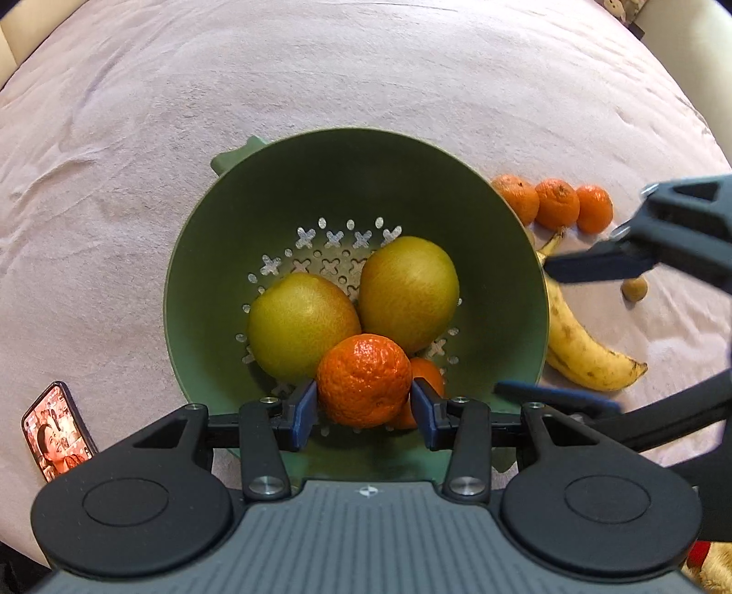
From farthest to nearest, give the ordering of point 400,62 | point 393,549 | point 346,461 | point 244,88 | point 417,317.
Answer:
point 400,62
point 244,88
point 417,317
point 346,461
point 393,549

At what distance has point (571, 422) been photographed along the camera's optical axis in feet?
0.269

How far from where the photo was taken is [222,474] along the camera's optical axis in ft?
0.621

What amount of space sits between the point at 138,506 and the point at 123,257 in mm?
246

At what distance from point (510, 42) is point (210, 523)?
633mm

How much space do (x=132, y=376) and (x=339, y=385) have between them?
0.536 feet

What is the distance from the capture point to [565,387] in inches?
9.15

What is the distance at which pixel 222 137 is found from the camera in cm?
26.5

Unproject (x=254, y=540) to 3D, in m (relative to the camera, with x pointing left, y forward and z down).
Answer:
(0.018, 0.043, 0.037)

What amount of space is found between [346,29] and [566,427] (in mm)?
493

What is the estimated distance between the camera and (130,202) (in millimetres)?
236

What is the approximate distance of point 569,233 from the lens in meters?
0.279

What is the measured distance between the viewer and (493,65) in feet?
1.167

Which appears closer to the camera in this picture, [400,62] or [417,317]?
[417,317]

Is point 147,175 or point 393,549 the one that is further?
point 147,175

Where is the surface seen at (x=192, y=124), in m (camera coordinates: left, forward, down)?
(0.171, 0.268, -0.177)

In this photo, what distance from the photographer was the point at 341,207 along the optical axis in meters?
0.234

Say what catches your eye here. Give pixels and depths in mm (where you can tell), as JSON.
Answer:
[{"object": "small brown round fruit", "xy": [635, 289], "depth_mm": 252}, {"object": "spotted banana", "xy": [581, 347], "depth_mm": 215}, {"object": "phone", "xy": [55, 430]}, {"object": "mandarin", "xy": [428, 373]}, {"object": "green colander bowl", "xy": [320, 151], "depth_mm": 189}]
